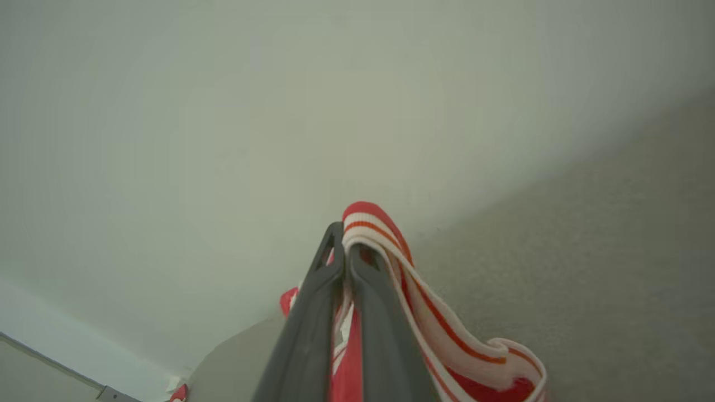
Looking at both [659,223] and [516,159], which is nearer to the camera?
[659,223]

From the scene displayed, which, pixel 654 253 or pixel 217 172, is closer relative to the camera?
pixel 654 253

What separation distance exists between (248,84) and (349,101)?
154mm

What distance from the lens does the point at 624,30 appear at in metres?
0.350

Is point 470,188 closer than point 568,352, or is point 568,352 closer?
point 568,352

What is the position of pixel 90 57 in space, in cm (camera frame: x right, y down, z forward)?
(-40.5, -24.8, 39.1)

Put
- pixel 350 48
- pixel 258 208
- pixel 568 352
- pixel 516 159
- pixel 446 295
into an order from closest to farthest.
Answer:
pixel 568 352 → pixel 446 295 → pixel 350 48 → pixel 516 159 → pixel 258 208

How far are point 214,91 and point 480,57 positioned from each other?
395 mm

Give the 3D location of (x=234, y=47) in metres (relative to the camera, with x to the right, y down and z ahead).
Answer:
(-0.175, -0.248, 0.381)

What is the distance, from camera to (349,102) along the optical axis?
0.422 metres

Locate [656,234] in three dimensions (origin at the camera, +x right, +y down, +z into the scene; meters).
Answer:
(0.208, 0.009, 0.181)

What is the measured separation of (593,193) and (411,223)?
11.89 inches

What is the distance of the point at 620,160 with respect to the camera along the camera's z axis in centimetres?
24.5

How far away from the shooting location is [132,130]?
0.448 metres

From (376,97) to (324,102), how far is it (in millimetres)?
80

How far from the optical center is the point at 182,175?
49.3cm

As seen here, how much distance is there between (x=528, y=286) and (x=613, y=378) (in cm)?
8.1

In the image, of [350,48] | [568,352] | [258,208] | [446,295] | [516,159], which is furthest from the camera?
[258,208]

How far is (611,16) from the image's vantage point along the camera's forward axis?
0.344 meters

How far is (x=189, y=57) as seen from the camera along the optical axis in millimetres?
390

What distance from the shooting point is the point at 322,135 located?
443mm

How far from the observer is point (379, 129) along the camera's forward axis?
1.444 ft

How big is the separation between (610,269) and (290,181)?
1.434 feet
